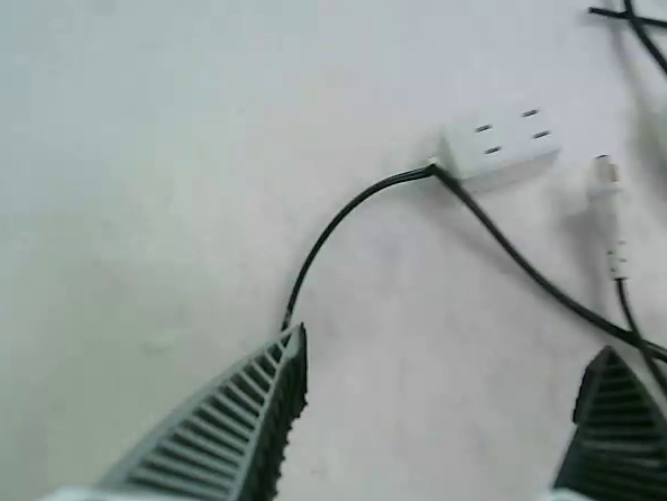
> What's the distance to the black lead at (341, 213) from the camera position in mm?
That's 238 millimeters.
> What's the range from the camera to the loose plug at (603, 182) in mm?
Estimated at 217 millimeters.
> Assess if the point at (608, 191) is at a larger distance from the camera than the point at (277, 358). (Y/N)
Y
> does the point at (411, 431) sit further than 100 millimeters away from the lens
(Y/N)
Y
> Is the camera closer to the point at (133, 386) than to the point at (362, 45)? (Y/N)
Y
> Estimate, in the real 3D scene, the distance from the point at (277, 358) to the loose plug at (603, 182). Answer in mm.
173 millimeters or so.
